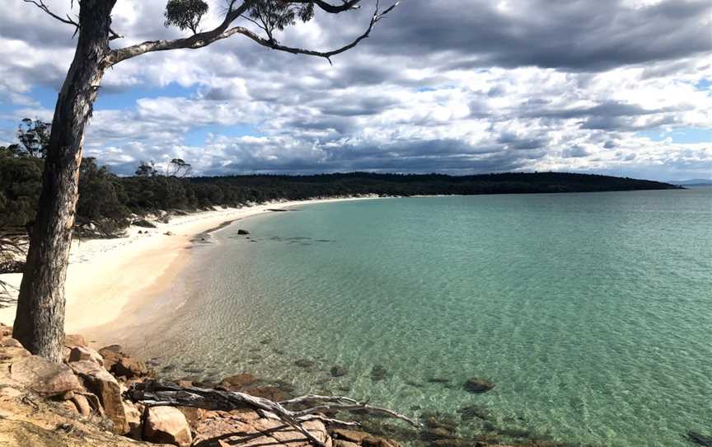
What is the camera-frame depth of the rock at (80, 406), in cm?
534.0
